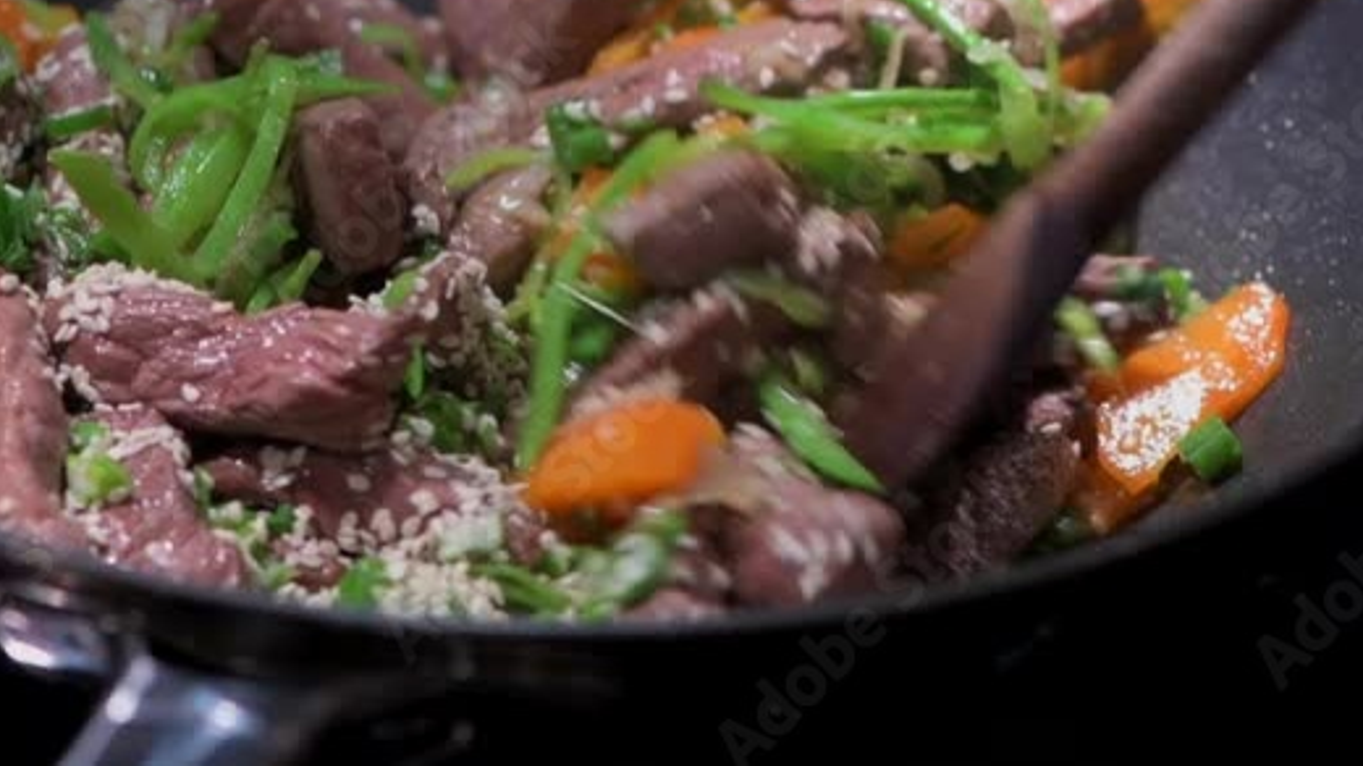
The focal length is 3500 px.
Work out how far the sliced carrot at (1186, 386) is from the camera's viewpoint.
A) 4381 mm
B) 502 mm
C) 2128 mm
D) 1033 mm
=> B) 502 mm
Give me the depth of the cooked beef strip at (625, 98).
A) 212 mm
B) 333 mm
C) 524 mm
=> C) 524 mm
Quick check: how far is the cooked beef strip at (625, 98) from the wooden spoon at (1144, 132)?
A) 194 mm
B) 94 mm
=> B) 94 mm
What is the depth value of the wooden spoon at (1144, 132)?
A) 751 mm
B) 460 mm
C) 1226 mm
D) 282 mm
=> B) 460 mm
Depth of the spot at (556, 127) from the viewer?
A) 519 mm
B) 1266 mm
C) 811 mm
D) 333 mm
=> A) 519 mm
